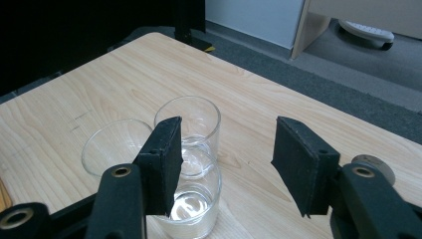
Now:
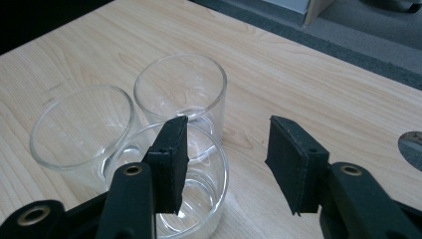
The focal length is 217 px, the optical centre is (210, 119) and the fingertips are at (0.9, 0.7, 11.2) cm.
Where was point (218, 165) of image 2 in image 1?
[215, 175]
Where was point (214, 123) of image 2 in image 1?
[211, 148]
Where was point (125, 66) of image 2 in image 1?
[138, 100]
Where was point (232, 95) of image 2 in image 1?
[225, 125]
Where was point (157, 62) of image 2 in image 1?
[171, 102]
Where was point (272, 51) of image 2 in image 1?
[257, 89]
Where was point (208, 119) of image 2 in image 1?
[206, 144]
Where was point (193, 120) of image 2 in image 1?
[195, 146]
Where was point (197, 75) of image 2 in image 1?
[198, 109]
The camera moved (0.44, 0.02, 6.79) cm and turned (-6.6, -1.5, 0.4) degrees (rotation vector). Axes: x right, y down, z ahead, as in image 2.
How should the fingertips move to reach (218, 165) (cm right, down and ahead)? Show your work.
Same point in image 1: (215, 175)
Lens distortion: small
With the camera's turn undone = (215, 175) rotated by (6.6, 1.5, -0.4) degrees = (221, 149)
Parallax in y = 149 - 165 = -16 px
Pixels from centre = 149 - 119 = 30 px
Depth = (focal length * move down - pixels from centre * move ahead) / parallax = (217 * 0.02 - 30 * 6.79) / (-16) = (4.34 - 203.7) / (-16) = -199.36 / (-16) = 12.5 cm
Right of the camera = (x - centre x) * depth / focal length = (218 - 210) * 12.5 / 217 = 0.5 cm
Down from the camera = (y - centre y) * depth / focal length = (165 - 119) * 12.5 / 217 = 2.6 cm
Offset = (right, down, depth) - fingertips = (0.5, 2.6, 12.5) - (0.9, 0.7, 11.2) = (-0.4, 1.9, 1.3) cm
Between the fingers? no
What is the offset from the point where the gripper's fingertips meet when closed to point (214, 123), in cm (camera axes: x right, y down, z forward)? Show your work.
Same point in image 1: (211, 148)
Lens distortion: small
With the camera's turn undone = (211, 148) rotated by (6.6, 1.5, -0.4) degrees = (217, 123)
Parallax in x = 217 - 214 = 3 px, too small to triangulate
Depth by eye ~ 17.7 cm
Right of the camera = (x - centre x) * depth / focal length = (214 - 210) * 17.7 / 217 = 0.3 cm
Down from the camera = (y - centre y) * depth / focal length = (123 - 119) * 17.7 / 217 = 0.3 cm
Offset = (right, down, depth) - fingertips = (0.3, 0.3, 17.7) - (0.9, 0.7, 11.2) = (-0.6, -0.4, 6.5) cm
Between the fingers? no
